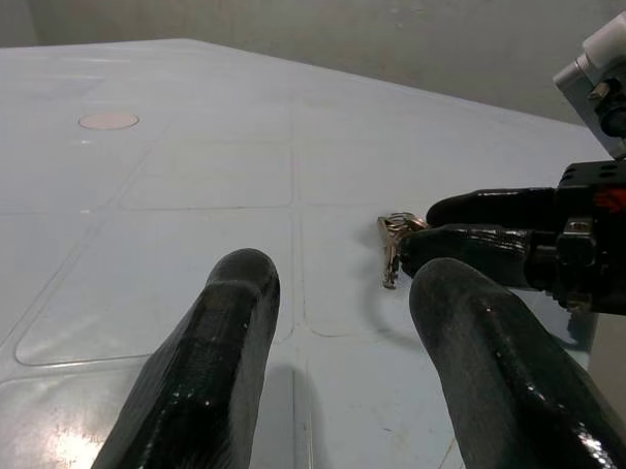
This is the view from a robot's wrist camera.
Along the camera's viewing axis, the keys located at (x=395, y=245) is 21.1 centimeters out.
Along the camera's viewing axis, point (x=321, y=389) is 14.3 centimeters out.
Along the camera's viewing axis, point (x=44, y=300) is 17.1 centimeters out.
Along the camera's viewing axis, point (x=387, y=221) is 23.2 centimeters out.
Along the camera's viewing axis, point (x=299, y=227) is 23.1 centimeters out.
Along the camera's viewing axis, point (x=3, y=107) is 37.6 centimeters out.
